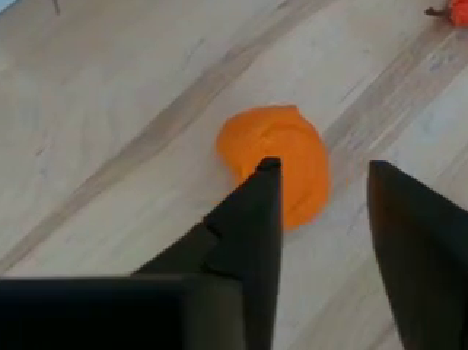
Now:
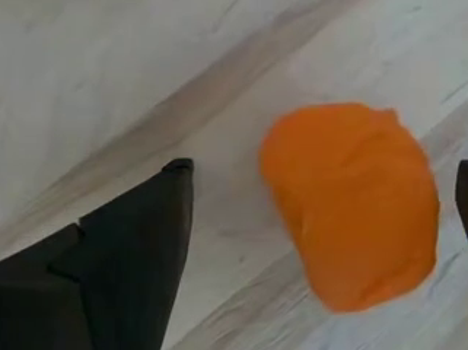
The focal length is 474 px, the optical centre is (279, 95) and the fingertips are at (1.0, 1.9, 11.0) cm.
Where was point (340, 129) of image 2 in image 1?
[266, 123]
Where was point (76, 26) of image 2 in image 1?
[93, 77]
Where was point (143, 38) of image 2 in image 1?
[137, 80]
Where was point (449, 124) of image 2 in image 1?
[347, 115]
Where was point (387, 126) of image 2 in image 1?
[293, 117]
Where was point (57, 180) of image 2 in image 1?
[88, 178]
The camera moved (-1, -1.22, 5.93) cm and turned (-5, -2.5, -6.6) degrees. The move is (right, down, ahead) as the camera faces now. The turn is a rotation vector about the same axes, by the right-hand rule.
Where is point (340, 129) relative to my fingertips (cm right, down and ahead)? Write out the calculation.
Same point in image 1: (266, 123)
Lens distortion: small
Without the rotation = (266, 123) rotated by (5, 2.5, 6.6) degrees = (286, 81)
Disparity in x = 286 - 340 = -54 px
Pixels from centre = 286 - 279 = 7 px
Depth = (focal length · move right - pixels from centre · move ahead) / disparity = (474 · (-1) - 7 · 5.93) / (-54) = (-474 - 41.51) / (-54) = -515.51 / (-54) = 9.5 cm
Right of the camera = (x - centre x) · depth / focal length = (340 - 279) · 9.5 / 474 = 1.2 cm
Down from the camera = (y - centre y) · depth / focal length = (129 - 95) · 9.5 / 474 = 0.7 cm
From the fingertips = (right, down, depth) - fingertips = (1.2, 0.7, 9.5) - (1.0, 1.9, 11.0) = (0.2, -1.2, -1.5) cm
Between the fingers? maybe
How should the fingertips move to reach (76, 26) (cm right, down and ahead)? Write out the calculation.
Same point in image 1: (93, 77)
Lens distortion: small
Without the rotation = (93, 77) rotated by (5, 2.5, 6.6) degrees = (121, 16)
Disparity in x = 121 - 76 = 45 px
Pixels from centre = 121 - 279 = -158 px
Depth = (focal length · move right - pixels from centre · move ahead) / disparity = (474 · (-1) - (-158) · 5.93) / 45 = (-474 - (-936.94)) / 45 = 462.94 / 45 = 10.3 cm
Right of the camera = (x - centre x) · depth / focal length = (76 - 279) · 10.3 / 474 = -4.4 cm
Down from the camera = (y - centre y) · depth / focal length = (26 - 95) · 10.3 / 474 = -1.5 cm
From the fingertips = (right, down, depth) - fingertips = (-4.4, -1.5, 10.3) - (1.0, 1.9, 11.0) = (-5.4, -3.4, -0.7) cm
Between the fingers? no
